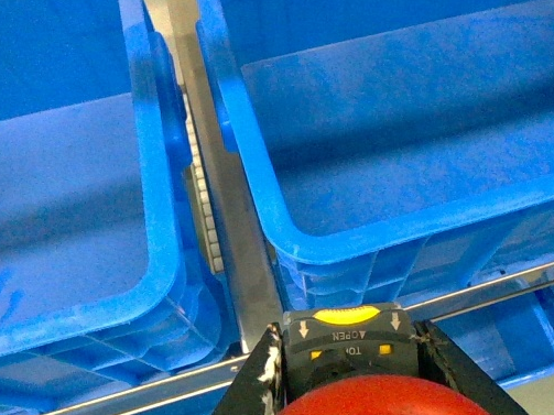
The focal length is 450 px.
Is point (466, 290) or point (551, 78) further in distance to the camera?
point (551, 78)

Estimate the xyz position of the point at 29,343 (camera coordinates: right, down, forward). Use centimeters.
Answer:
(-10.8, 6.0, 20.0)

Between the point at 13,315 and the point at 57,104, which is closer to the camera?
the point at 13,315

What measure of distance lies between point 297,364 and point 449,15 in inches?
21.07

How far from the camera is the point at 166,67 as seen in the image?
316 mm

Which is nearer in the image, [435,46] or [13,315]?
[13,315]

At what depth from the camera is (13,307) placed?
39.0 cm

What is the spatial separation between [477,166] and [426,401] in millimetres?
404

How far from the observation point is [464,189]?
408mm

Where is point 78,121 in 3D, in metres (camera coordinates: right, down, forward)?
(-0.203, -0.088, 0.481)

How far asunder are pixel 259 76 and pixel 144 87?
0.753 feet

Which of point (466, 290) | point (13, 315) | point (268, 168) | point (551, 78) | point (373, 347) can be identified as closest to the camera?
point (373, 347)

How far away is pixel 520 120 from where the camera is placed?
0.444m

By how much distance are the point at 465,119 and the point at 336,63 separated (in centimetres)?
15.0

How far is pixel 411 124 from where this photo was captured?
450mm

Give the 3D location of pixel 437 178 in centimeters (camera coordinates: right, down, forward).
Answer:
(15.3, -2.7, 41.7)

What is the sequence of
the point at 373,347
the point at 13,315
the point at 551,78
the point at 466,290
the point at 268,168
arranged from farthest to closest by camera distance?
the point at 551,78, the point at 13,315, the point at 466,290, the point at 268,168, the point at 373,347

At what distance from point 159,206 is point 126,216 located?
0.207 m

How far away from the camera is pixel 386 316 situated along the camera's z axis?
0.088 meters

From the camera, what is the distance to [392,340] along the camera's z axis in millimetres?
84

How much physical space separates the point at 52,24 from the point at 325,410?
1.455 feet

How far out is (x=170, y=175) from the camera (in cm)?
24.5

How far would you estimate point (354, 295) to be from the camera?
28.5 centimetres
